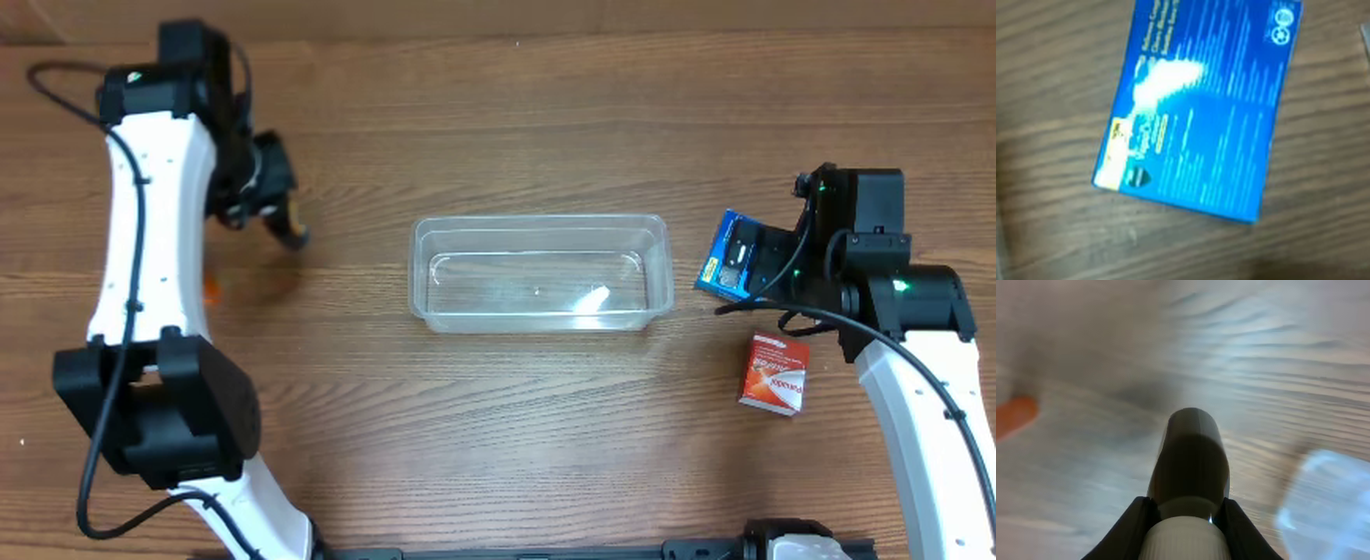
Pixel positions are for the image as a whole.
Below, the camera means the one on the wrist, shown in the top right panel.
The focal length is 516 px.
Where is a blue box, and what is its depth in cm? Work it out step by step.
Pixel: (1198, 95)
Opposite edges: (1120, 78), (1275, 112)
Apparent size = sqrt((1275 - 1120)**2 + (112 - 78)**2) = 159 px
Real size ~ 7.7 cm
Distance from the camera = focal length * real size / apparent size = 516 * 7.7 / 159 = 25.0 cm
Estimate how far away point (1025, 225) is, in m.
0.286
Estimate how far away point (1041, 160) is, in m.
0.288
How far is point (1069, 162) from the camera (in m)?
0.286
